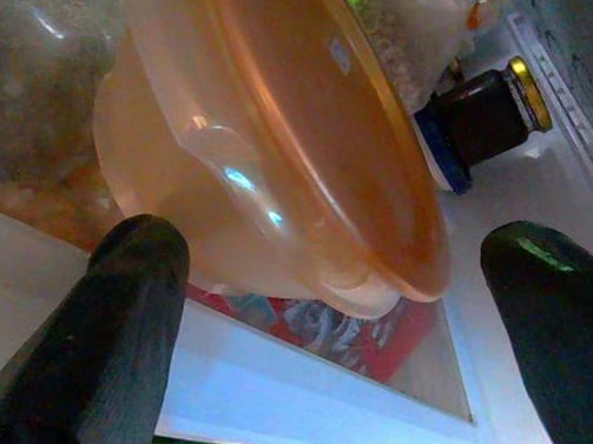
Distance of pixel (x=361, y=0) from the lens in centimetres? ~29.1 cm
Distance of the small dark jar at (x=491, y=114) from the lens in centimetres? ~37.0 cm
Distance of the tan lidded plastic bowl at (x=279, y=138) from the lens in centimetres? ~8.3 cm
